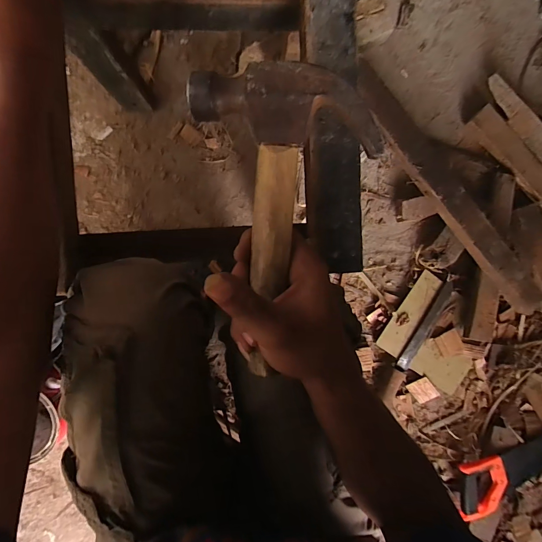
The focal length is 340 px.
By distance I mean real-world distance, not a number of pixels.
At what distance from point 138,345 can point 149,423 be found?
7.0 cm

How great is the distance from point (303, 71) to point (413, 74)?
0.710 metres

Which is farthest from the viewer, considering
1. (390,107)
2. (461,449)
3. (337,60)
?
(461,449)

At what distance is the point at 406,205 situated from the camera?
74.1 cm

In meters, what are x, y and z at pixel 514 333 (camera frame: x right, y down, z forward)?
(0.580, 0.149, 0.817)

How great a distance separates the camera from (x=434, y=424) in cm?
81.8

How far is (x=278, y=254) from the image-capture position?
0.237 metres

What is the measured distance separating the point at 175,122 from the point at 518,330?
0.915m

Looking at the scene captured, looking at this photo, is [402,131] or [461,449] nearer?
[402,131]

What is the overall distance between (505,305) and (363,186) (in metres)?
0.410

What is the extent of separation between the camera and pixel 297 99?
20.8cm

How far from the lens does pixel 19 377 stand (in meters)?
0.241

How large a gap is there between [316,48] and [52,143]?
0.927 ft

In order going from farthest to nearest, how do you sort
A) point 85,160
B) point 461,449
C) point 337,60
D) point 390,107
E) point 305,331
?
point 461,449, point 85,160, point 390,107, point 337,60, point 305,331

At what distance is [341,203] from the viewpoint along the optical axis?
0.372 metres

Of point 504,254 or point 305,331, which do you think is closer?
point 305,331

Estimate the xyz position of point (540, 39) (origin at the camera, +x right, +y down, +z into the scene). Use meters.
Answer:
(0.608, -0.523, 0.774)

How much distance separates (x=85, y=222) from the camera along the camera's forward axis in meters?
0.728

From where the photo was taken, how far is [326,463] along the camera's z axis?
34.8 centimetres

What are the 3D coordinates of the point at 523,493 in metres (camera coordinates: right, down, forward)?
(0.633, 0.556, 0.857)

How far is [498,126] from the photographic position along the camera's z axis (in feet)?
2.373

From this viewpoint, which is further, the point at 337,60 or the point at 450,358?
the point at 450,358

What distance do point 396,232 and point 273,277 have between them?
61.3cm
